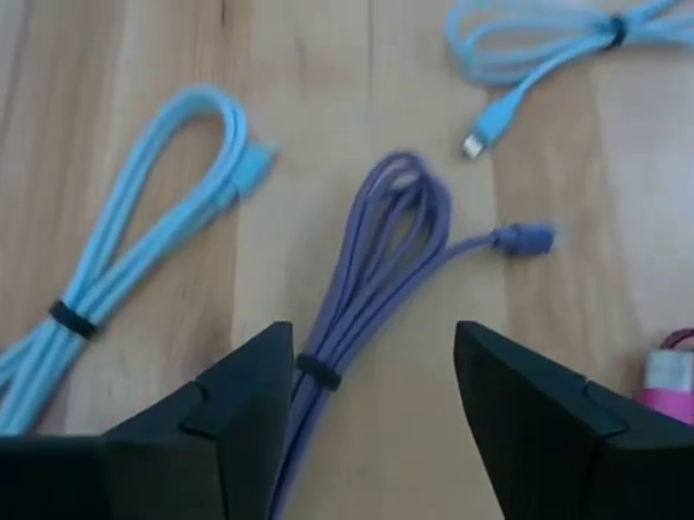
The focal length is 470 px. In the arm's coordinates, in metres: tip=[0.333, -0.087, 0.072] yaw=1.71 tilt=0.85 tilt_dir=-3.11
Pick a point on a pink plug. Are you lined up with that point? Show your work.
Pink plug: at (670, 396)
Spot straight below the gripper: (356, 380)
Error right in the picture: about 0.090 m
Error up in the picture: about -0.006 m
Picture right, in the arm's axes = (cos(yaw), sin(yaw)) = (cos(1.71), sin(1.71)) = (-0.139, 0.990)
Picture up, in the arm's axes = (-sin(yaw), cos(yaw)) = (-0.990, -0.139)
Move = error right * picture right + error up * picture up = 0.090 * (-0.139, 0.990) + (-0.006) * (-0.990, -0.139) = (-0.007, 0.090) m
New position = tip + move = (0.333, -0.087) + (-0.007, 0.090) = (0.326, 0.003) m
Distance to move = sqrt((-0.007)^2 + 0.090^2) = 0.090 m
Lined up (within 0.02 m)? 0.090 >= 0.02, so no
